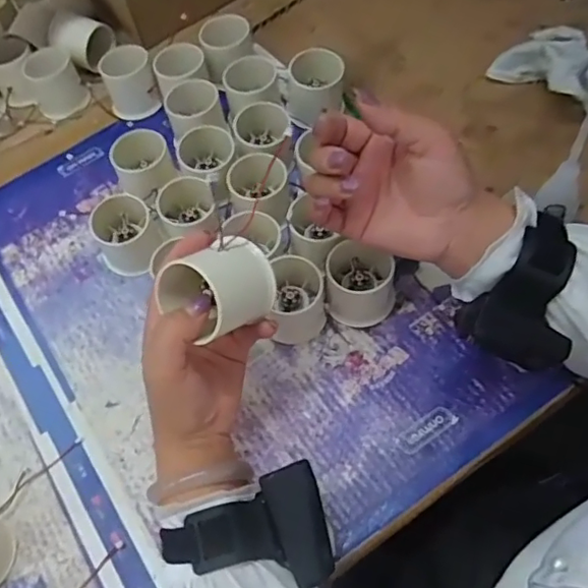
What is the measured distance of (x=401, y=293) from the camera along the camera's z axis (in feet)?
1.579

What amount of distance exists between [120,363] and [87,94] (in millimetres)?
327

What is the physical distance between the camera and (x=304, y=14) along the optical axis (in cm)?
66.2

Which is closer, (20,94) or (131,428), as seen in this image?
(131,428)

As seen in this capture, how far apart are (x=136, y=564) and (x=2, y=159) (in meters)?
0.438

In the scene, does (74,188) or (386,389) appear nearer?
(386,389)

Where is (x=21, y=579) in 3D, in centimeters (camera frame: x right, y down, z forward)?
(-19.6, 20.6, 38.7)

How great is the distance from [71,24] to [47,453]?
0.457m

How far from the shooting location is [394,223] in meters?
0.387

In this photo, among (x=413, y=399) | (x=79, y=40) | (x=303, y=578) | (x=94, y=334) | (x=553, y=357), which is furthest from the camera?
(x=79, y=40)

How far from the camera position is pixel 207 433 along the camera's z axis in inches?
14.03

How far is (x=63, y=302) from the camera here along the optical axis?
49.4cm

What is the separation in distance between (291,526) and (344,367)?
5.64 inches

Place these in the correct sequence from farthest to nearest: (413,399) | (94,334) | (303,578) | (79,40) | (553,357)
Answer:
1. (79,40)
2. (94,334)
3. (413,399)
4. (553,357)
5. (303,578)

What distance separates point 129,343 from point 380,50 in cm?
41.6

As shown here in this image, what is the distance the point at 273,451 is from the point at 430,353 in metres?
0.144

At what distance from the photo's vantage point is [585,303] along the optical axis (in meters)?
0.375

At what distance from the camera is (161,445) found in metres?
0.340

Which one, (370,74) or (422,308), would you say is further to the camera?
(370,74)

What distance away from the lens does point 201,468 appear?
0.346 metres

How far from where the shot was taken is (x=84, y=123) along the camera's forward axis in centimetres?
60.5

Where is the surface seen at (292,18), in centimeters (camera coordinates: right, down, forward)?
(-0.3, -30.9, 66.2)

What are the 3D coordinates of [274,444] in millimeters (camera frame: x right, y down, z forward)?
(-15, 114, 425)
